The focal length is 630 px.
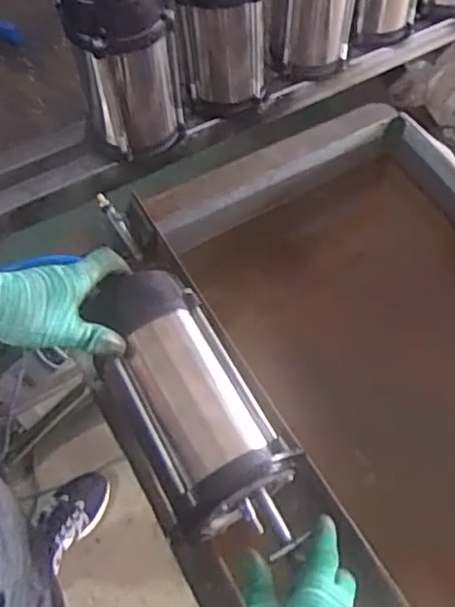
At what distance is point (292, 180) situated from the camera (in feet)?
3.07

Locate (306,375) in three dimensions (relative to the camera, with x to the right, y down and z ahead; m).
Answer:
(0.112, 0.098, 0.882)

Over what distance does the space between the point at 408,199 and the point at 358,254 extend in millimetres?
120

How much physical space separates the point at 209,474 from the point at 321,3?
665 mm

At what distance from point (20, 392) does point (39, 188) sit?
633mm

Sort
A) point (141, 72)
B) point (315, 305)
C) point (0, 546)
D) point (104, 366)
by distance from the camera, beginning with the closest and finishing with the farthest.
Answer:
point (0, 546) < point (104, 366) < point (141, 72) < point (315, 305)

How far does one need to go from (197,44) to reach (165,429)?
0.51 metres

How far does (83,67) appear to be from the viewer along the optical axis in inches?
31.90

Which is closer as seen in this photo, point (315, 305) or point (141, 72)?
point (141, 72)

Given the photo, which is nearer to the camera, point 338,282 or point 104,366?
point 104,366

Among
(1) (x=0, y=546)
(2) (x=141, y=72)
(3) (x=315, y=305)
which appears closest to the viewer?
(1) (x=0, y=546)

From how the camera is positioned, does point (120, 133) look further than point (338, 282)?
No

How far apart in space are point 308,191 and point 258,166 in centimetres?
11.4

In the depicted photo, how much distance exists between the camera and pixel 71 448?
1475 millimetres

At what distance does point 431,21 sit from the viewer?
1012 millimetres

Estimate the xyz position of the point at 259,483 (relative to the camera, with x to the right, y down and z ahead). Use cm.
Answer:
(3.1, 15.7, 57.1)

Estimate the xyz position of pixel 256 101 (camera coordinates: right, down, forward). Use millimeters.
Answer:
(44, -293, 888)

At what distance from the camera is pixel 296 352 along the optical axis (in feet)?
2.92

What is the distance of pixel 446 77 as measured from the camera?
5.935 feet

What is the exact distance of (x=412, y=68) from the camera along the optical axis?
6.242 feet

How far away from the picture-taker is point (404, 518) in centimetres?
83.0

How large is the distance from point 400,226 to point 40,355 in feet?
2.82

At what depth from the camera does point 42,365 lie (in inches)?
56.61
